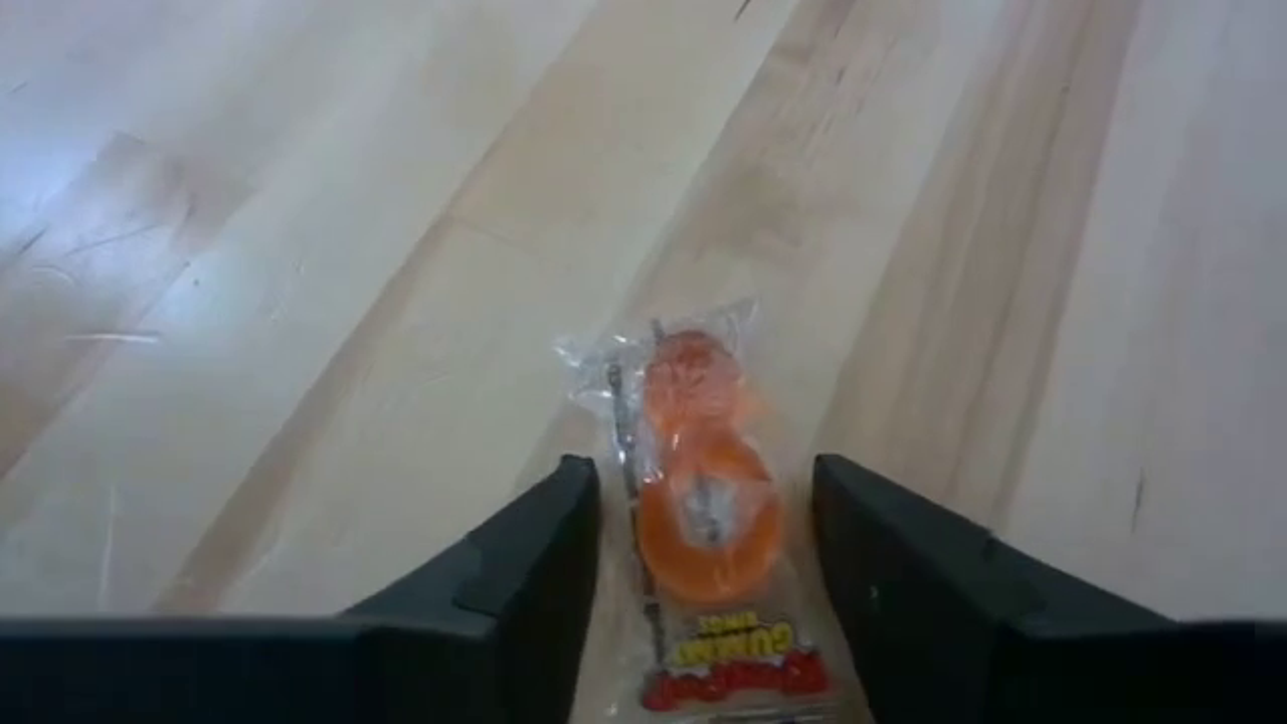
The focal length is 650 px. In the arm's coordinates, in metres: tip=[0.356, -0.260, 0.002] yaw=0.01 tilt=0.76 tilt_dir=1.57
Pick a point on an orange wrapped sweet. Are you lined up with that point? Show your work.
Orange wrapped sweet: at (692, 511)
Going straight down, the gripper lands at: (709, 482)
Error right in the picture ≈ -0.003 m
Error up in the picture ≈ -0.005 m
Picture right, in the arm's axes = (cos(yaw), sin(yaw)) = (cos(0.01), sin(0.01)) = (1.000, 0.010)
Picture up, in the arm's axes = (-sin(yaw), cos(yaw)) = (-0.010, 1.000)
Move = error right × picture right + error up × picture up = -0.003 × (1.000, 0.010) + (-0.005) × (-0.010, 1.000) = (-0.003, -0.005) m
New position = tip + move = (0.356, -0.260) + (-0.003, -0.005) = (0.353, -0.265) m
Distance to move = √((-0.003)² + (-0.005)²) = 0.006 m
Lined up (within 0.02 m)? 0.006 < 0.02, so yes
